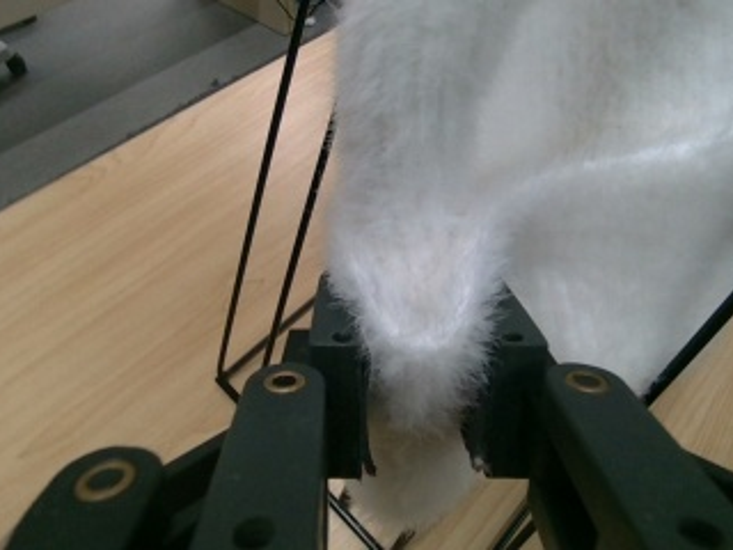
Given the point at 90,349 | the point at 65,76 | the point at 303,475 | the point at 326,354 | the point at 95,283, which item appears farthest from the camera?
the point at 65,76

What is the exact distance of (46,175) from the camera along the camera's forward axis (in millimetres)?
1225

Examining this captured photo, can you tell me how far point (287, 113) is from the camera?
40.7cm

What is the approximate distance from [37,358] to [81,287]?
5.0 cm

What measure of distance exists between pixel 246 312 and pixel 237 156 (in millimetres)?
142

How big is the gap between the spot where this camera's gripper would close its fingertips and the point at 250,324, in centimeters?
19.4

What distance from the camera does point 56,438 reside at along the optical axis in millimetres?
250

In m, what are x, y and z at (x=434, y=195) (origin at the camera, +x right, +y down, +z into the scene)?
(0.012, -0.013, 0.085)

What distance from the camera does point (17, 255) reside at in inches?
12.70

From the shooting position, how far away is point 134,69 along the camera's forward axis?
1.49 m

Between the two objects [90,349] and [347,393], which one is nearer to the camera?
[347,393]

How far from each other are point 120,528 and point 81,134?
5.022 ft

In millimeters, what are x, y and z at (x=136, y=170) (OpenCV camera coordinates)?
(-175, -79, 370)

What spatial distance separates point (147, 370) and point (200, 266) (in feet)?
0.24

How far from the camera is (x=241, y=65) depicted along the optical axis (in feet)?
4.92

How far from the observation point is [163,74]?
147.5 centimetres

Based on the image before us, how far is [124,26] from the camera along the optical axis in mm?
1648

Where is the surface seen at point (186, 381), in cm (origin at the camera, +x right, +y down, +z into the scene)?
(-9.8, 5.8, 26.8)

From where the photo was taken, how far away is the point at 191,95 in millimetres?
1412

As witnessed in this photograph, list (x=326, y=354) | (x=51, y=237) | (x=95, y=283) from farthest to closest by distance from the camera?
(x=51, y=237) → (x=95, y=283) → (x=326, y=354)

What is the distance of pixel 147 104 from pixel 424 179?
1.53 meters

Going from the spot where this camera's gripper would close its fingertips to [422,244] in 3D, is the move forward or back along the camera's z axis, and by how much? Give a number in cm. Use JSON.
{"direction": "back", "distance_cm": 2.8}

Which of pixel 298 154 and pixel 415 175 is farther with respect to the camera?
pixel 298 154

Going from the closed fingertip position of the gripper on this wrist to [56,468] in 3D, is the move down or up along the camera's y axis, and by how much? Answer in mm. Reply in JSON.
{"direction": "down", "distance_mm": 90}

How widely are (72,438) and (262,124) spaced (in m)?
0.26

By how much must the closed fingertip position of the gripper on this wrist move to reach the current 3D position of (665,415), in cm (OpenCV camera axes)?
(14.4, 6.5, 14.2)
